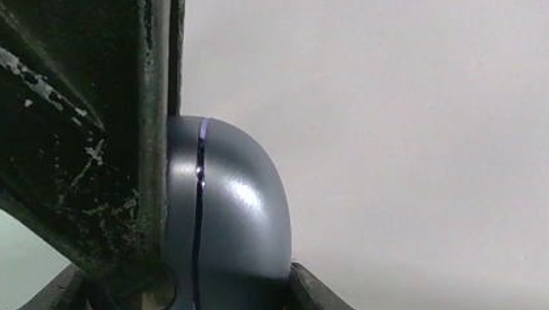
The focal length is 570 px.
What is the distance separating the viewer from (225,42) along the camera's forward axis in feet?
1.822

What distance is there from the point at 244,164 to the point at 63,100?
4.2cm

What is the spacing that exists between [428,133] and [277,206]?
394mm

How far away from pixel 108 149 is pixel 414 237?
44.0 cm

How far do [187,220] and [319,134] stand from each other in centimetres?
42.2

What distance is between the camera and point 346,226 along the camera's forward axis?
0.525 meters

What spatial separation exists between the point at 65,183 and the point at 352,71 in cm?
43.6

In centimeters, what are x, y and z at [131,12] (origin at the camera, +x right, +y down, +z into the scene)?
(-2.2, -2.2, 8.6)

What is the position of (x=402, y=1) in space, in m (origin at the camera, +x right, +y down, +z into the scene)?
(0.101, -0.123, 0.494)

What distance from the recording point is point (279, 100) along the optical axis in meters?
0.539

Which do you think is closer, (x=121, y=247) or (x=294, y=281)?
(x=121, y=247)

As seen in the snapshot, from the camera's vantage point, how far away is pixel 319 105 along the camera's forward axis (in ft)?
1.725

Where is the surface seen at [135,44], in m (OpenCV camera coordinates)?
(-0.022, -0.017, 0.088)

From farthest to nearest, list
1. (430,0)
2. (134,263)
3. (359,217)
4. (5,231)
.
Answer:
(5,231) > (359,217) > (430,0) > (134,263)

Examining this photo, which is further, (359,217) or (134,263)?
(359,217)

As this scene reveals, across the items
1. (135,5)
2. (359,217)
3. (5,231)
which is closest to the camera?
(135,5)

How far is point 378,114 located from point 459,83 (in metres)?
0.066

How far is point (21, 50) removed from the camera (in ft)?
0.279

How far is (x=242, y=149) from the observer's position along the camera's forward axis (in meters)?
0.121

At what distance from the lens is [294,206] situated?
1.779ft

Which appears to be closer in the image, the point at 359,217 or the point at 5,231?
the point at 359,217

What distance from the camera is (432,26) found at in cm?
48.7

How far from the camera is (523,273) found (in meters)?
0.474
